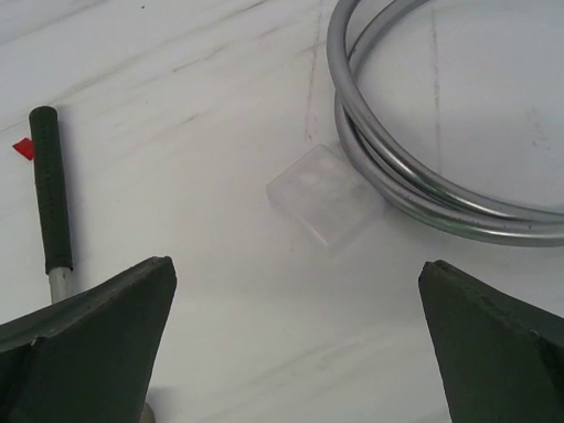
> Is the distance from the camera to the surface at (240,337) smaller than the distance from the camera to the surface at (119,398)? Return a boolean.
False
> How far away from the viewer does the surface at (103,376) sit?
100 millimetres
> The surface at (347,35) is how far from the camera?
327 millimetres
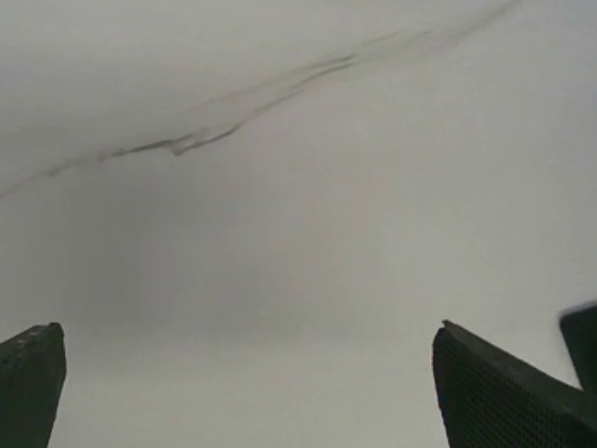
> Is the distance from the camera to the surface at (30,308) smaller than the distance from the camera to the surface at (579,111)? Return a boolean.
True
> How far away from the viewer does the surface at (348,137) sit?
287 millimetres
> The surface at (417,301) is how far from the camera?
277 millimetres
